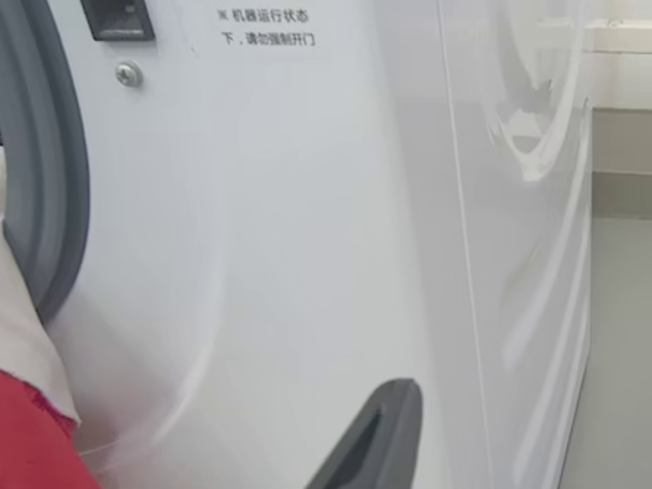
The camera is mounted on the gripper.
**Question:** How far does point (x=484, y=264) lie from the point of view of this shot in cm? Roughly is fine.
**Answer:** About 30 centimeters.

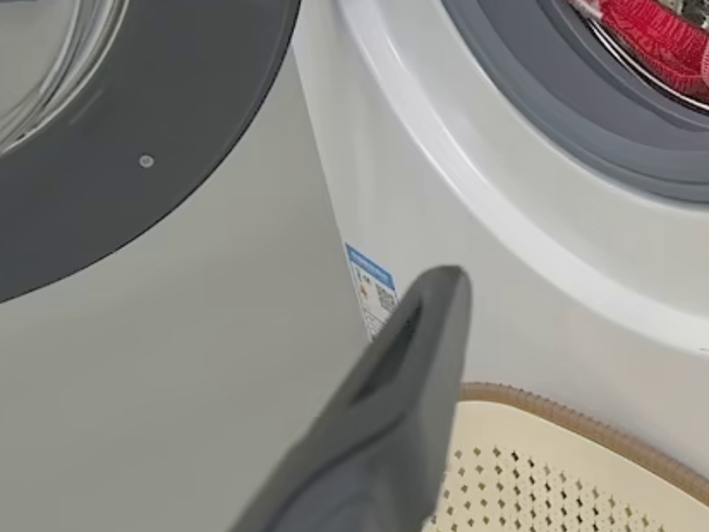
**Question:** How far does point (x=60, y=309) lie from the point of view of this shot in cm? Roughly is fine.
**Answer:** About 87 centimeters.

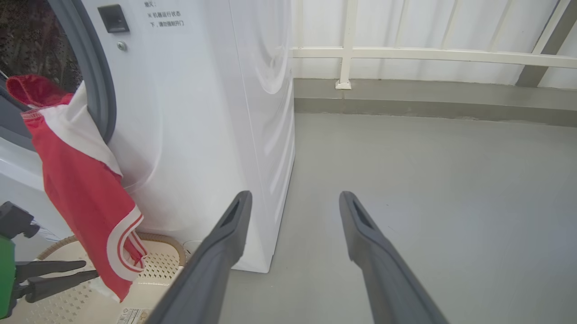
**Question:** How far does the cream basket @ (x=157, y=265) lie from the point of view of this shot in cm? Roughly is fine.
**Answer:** About 41 centimeters.

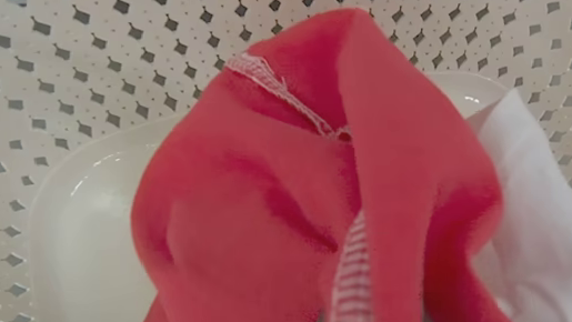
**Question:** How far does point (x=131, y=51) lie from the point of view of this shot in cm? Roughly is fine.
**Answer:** About 19 centimeters.

